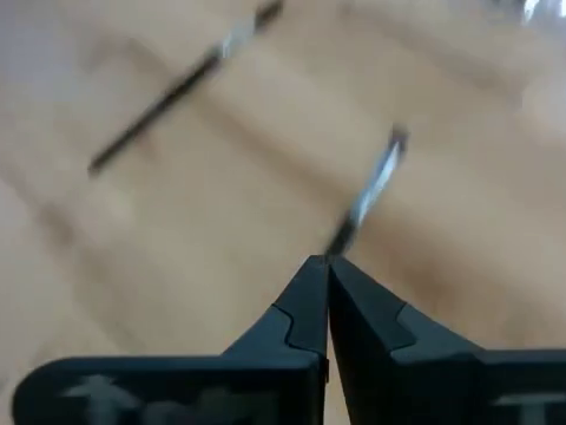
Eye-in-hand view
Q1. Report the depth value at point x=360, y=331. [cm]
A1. 7.3 cm

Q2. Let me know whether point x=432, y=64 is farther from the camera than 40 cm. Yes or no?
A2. no

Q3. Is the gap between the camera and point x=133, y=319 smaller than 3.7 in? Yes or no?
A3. no

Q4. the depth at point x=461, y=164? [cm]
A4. 18.8 cm

